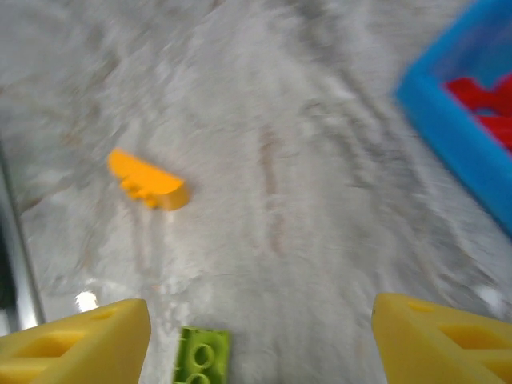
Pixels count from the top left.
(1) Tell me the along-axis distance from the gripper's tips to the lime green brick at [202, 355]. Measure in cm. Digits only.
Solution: 6.2
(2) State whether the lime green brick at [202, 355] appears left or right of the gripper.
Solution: left
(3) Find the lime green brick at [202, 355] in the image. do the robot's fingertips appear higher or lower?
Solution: higher
